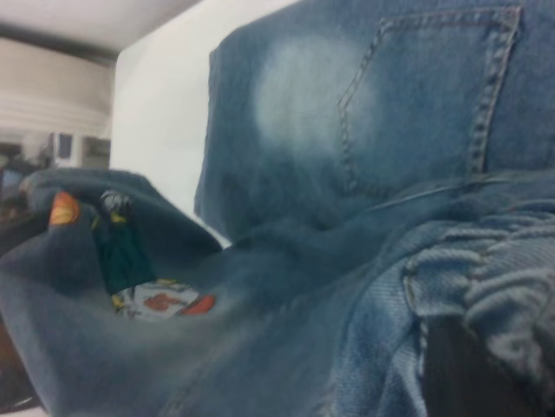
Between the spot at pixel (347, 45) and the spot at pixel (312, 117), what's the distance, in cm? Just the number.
6.0
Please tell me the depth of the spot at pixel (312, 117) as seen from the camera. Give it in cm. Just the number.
42.5
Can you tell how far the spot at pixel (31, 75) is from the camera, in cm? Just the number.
94.6
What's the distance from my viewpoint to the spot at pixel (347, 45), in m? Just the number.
0.408
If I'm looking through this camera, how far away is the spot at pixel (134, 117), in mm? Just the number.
842
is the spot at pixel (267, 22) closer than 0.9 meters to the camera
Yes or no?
Yes.
